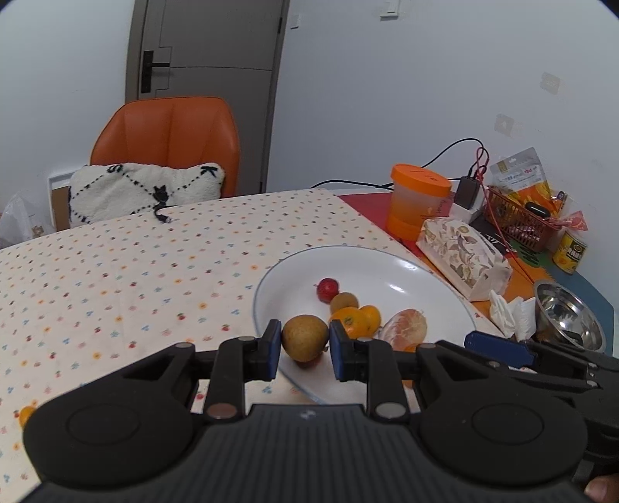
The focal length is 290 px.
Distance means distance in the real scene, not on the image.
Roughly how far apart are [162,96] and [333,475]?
1650 mm

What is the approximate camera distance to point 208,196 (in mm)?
714

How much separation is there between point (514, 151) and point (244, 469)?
87.0cm

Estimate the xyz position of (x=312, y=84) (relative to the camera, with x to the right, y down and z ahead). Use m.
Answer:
(0.022, -0.867, 1.246)

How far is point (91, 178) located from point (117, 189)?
92 mm

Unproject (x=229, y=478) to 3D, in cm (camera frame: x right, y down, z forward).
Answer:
(-1.4, 3.9, 3.9)

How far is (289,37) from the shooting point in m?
1.299

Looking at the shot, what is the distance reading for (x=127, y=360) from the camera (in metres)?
0.198

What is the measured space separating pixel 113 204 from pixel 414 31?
1.099 meters

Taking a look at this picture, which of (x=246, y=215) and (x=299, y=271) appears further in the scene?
(x=246, y=215)

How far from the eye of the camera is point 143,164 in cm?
66.9

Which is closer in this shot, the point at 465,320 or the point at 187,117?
the point at 465,320

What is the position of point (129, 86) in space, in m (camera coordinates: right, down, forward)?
(-0.906, -0.872, 1.059)

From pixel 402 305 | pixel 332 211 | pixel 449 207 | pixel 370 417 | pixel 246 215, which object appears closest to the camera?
pixel 370 417

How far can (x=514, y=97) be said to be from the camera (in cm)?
54.1

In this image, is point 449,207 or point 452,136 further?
point 452,136

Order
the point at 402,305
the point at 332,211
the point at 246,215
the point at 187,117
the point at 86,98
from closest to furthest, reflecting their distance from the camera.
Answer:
the point at 402,305 < the point at 246,215 < the point at 332,211 < the point at 187,117 < the point at 86,98

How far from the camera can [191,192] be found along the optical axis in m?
0.694

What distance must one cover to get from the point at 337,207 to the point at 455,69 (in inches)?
26.05

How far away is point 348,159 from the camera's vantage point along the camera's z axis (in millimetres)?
1177

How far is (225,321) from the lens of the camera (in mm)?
255

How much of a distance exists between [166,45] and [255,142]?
0.832 meters

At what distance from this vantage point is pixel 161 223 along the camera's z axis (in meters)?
0.389
